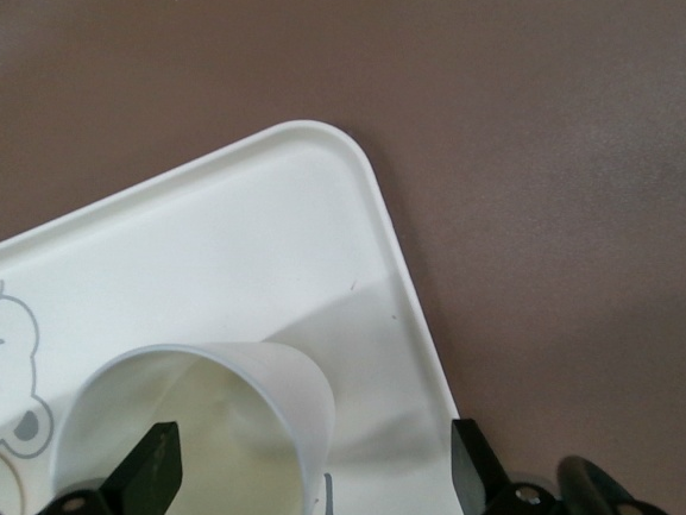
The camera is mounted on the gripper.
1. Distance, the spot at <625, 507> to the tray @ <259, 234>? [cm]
The distance separating the spot at <625, 507> and the tray @ <259, 234> is roughly 16.3 centimeters.
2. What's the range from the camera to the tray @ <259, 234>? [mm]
Relative to the camera, the tray @ <259, 234> sits at a depth of 210 millimeters.
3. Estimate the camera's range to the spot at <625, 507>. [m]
The distance from the camera to the spot at <625, 507> is 0.096 meters.
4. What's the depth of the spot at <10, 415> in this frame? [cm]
The camera sees the spot at <10, 415> at a depth of 23.1 centimeters.
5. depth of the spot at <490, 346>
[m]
The distance between the lens and the spot at <490, 346> is 0.192 meters.
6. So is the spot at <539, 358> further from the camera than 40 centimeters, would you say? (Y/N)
N
